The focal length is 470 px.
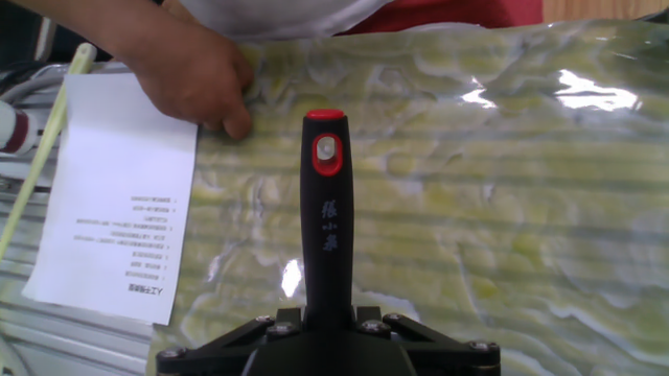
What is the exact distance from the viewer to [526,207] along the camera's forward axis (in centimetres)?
40.0

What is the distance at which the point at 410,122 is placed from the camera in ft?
1.490

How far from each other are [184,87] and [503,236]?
12.66 inches

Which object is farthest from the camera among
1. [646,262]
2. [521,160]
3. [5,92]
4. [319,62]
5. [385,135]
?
[5,92]

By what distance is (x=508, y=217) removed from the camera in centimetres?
40.5

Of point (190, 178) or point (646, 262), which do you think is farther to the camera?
point (190, 178)

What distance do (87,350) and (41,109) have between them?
1.156ft

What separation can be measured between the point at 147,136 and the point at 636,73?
51.7cm

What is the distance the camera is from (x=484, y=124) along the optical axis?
427 millimetres

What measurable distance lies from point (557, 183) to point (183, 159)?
400mm

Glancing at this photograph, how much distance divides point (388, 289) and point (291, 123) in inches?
7.97

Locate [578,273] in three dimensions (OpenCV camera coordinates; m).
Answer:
(0.191, 0.071, 0.376)

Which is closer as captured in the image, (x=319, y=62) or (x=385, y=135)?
(x=385, y=135)

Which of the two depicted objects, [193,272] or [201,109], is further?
[193,272]

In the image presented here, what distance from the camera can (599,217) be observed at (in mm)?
378

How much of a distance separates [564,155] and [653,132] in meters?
0.066

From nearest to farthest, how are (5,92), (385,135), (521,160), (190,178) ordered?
(521,160) < (385,135) < (190,178) < (5,92)

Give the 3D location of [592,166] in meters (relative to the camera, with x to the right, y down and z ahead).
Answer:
(0.207, -0.014, 0.386)

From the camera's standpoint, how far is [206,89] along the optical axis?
459 mm

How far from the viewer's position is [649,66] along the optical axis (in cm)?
37.7

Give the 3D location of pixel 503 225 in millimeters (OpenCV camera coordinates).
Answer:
(142, 35, 405)

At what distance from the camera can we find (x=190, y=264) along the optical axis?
1.723 feet

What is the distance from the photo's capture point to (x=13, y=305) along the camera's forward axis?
625mm
